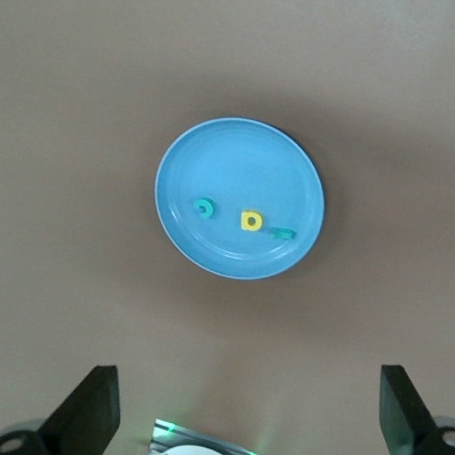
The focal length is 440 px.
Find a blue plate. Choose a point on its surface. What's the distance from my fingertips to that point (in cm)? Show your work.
Where the fingertips would meet: at (251, 374), depth ≈ 16.4 cm
Blue plate: at (231, 167), depth ≈ 51.7 cm
Forward = object depth - fingertip depth = 51.7 - 16.4 = 35.3 cm
Right of the fingertips ≈ -4.5 cm
Down from the fingertips ≈ -10.9 cm
Distance = sqrt(forward^2 + right^2 + down^2) = sqrt(35.3^2 + (-4.5)^2 + (-10.9)^2) = 37.2 cm
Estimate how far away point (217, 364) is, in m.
0.64
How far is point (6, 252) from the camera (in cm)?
61.4
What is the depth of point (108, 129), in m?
0.53
